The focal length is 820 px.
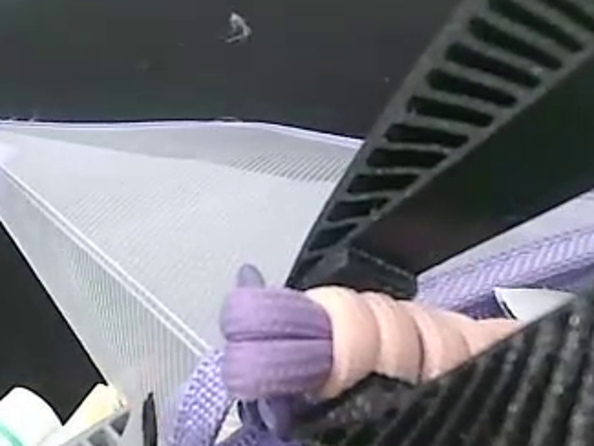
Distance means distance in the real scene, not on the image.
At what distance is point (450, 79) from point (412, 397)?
3.9cm

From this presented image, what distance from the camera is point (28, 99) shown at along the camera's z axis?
1.366 feet

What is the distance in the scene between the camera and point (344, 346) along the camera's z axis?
10.6 centimetres

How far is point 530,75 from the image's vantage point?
9.6cm

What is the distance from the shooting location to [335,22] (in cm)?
44.9

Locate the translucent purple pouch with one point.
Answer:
(150, 205)

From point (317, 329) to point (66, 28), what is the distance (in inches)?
16.14

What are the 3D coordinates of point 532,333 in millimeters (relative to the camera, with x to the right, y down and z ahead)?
(24, 11, 83)

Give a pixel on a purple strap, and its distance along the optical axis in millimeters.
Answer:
(212, 443), 131 millimeters

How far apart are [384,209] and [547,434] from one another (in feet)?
0.138

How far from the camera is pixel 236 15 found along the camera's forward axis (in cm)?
46.8

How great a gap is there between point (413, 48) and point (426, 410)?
34.5 centimetres

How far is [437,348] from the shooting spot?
112mm

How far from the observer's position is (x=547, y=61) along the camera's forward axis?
0.095 meters

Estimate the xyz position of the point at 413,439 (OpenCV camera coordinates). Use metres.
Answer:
(0.013, 0.024, 0.091)

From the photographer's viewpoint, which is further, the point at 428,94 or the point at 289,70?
the point at 289,70

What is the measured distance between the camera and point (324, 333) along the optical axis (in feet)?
0.349

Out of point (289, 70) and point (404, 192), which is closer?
point (404, 192)

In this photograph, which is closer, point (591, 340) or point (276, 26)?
point (591, 340)
